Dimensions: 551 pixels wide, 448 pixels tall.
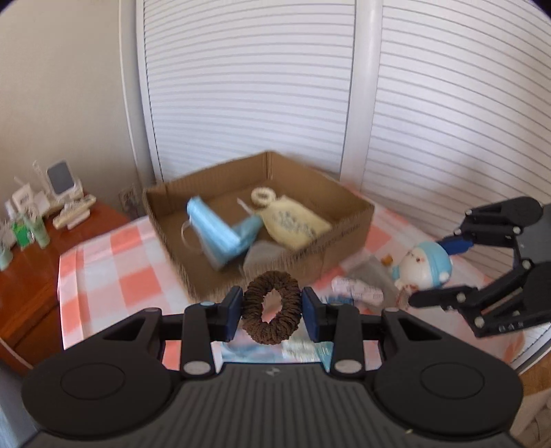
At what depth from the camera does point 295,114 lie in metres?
0.561

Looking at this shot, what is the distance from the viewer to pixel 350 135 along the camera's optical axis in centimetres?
48.4

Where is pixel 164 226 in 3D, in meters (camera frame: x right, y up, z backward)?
(-0.174, 0.008, -0.392)

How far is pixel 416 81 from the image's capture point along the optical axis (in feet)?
1.160

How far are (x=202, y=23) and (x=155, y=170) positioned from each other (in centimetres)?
62.6

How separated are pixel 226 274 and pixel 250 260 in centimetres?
4.7

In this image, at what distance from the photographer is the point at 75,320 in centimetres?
25.4

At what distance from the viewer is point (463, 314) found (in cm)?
14.6

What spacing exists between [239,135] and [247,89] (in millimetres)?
135

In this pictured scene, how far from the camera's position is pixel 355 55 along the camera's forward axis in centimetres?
38.3

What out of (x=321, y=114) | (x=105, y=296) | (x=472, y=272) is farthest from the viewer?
(x=321, y=114)

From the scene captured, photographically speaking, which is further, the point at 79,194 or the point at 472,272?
the point at 79,194

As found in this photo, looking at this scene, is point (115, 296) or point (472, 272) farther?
point (472, 272)

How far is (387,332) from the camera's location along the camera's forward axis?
0.253ft

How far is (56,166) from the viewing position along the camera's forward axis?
45.6 cm

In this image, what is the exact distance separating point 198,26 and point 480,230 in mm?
778

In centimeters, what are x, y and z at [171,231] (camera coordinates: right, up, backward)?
(-15.9, 0.0, -38.5)

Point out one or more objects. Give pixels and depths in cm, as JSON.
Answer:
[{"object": "cream drawstring pouch", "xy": [296, 224], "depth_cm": 38.2}, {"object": "cream scrunchie", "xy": [262, 196], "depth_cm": 44.6}]
